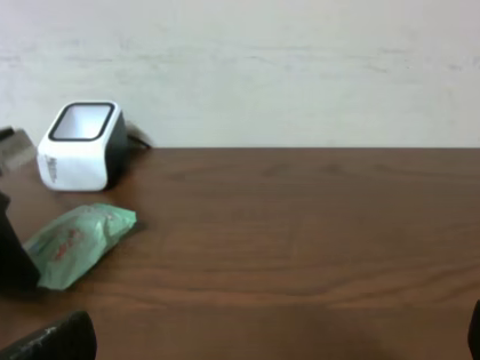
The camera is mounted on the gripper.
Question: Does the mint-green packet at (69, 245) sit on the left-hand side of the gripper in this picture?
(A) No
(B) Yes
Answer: (B) Yes

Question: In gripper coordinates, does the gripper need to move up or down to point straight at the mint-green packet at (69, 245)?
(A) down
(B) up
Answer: (A) down

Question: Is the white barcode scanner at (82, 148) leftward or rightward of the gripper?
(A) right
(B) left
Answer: (B) left

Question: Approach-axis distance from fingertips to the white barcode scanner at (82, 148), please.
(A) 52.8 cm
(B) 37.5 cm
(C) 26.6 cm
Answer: (B) 37.5 cm

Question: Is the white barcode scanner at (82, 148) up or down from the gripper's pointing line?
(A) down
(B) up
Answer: (A) down

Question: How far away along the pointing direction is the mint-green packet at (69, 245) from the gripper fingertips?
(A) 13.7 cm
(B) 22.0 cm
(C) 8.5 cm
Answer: (B) 22.0 cm

